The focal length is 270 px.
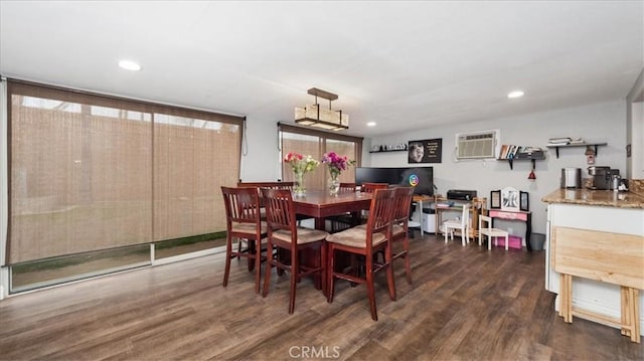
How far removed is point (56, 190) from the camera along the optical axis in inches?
108

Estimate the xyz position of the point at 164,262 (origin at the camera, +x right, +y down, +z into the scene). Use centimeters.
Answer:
(-203, 106, 348)

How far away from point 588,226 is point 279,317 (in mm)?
2466

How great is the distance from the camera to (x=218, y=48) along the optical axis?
203 cm

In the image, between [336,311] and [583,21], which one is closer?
[583,21]

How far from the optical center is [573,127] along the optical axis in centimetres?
390

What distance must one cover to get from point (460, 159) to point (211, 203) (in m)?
4.40

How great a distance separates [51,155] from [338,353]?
3.29m

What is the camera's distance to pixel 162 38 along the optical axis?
1863mm

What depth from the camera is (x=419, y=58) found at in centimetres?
219

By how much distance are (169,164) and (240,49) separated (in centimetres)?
213

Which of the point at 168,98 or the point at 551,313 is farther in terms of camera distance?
the point at 168,98

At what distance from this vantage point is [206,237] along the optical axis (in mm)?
3959

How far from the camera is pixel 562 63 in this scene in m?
2.29

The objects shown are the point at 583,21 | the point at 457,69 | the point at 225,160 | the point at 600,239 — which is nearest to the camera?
the point at 583,21

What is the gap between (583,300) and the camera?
7.04ft

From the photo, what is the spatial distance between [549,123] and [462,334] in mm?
3819

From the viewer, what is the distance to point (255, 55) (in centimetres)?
214

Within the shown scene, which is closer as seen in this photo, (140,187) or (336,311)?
(336,311)

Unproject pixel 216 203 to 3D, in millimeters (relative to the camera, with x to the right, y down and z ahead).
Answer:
(-1528, 336, 3922)

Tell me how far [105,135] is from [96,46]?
1.38 m

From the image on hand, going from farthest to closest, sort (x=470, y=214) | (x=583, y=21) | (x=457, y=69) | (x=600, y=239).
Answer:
(x=470, y=214) > (x=457, y=69) > (x=600, y=239) > (x=583, y=21)

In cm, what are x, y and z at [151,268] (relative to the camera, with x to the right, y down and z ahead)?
(-209, 108, 330)
